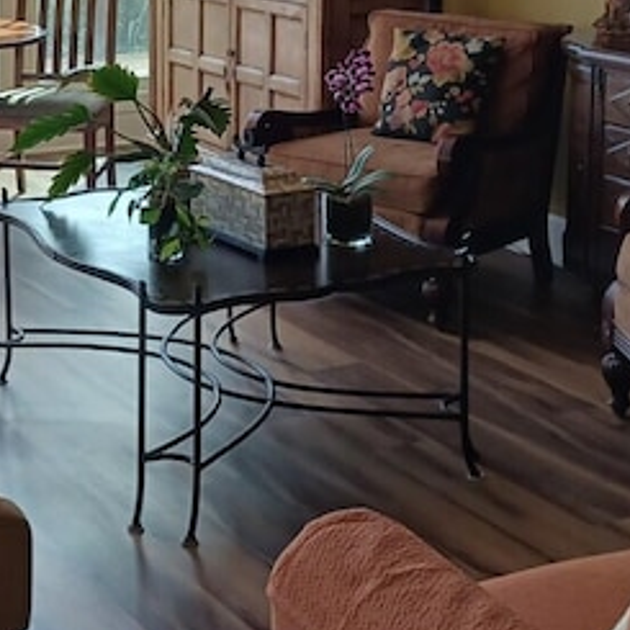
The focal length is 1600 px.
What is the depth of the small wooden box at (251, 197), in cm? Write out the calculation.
Endpoints: (198, 203), (317, 203)
True span ≈ 27.2 cm
Span in the image = 317 - 198 = 119 px
Depth = focal length * true span / span in the image = 1600 * 27.2 / 119 = 365.7 cm
